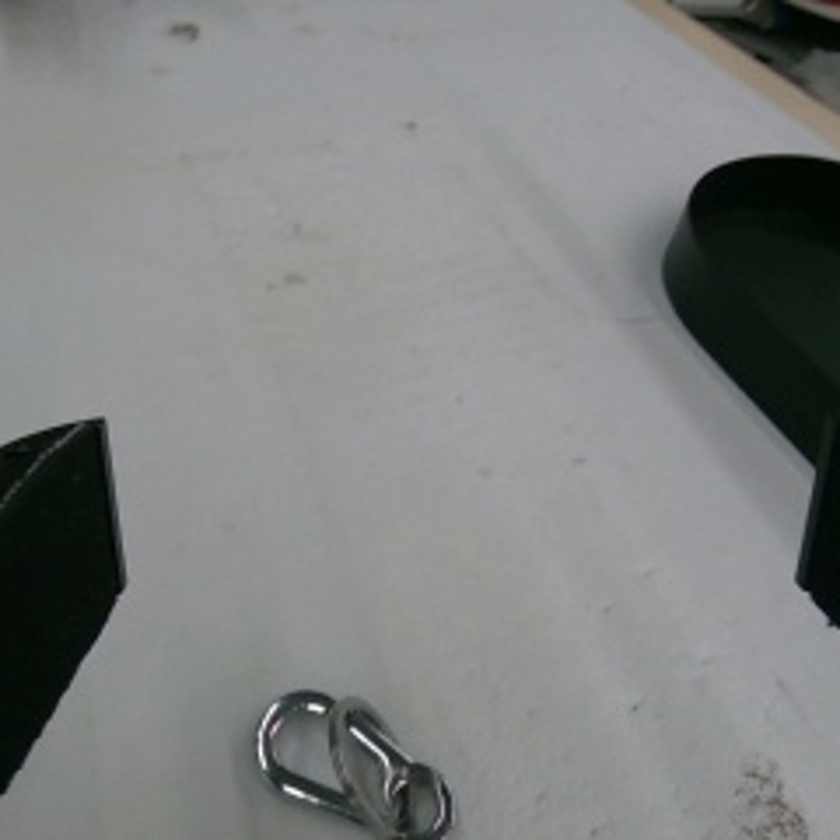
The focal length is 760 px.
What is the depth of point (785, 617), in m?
0.22
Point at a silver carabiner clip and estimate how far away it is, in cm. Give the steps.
Pixel: (397, 799)
Endpoints: (260, 722), (454, 804)
Span in pixels = sqrt((454 - 260)**2 + (804 - 722)**2) = 211 px
True span ~ 4.8 cm
Depth = focal length * true span / span in pixels = 760 * 4.8 / 211 = 17.3 cm
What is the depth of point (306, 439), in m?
0.24
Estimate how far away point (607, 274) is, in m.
0.32
